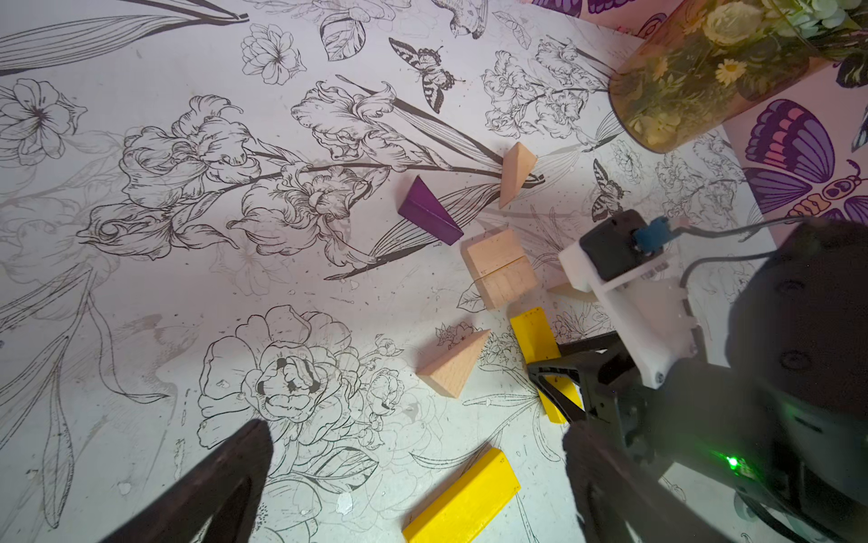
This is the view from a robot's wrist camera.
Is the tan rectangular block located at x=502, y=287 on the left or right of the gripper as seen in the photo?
right
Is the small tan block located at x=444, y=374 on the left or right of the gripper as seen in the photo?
right
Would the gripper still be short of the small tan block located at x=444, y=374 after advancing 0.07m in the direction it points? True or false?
true
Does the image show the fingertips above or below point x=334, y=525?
above
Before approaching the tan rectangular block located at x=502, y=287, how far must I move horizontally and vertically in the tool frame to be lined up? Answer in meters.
0.076 to the right, then 0.057 down
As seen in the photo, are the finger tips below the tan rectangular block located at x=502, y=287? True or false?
true
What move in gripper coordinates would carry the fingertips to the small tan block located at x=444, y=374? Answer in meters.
0.018 to the right, then 0.081 down, then 0.106 forward
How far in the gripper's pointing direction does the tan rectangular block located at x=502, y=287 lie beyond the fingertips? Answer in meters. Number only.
0.182
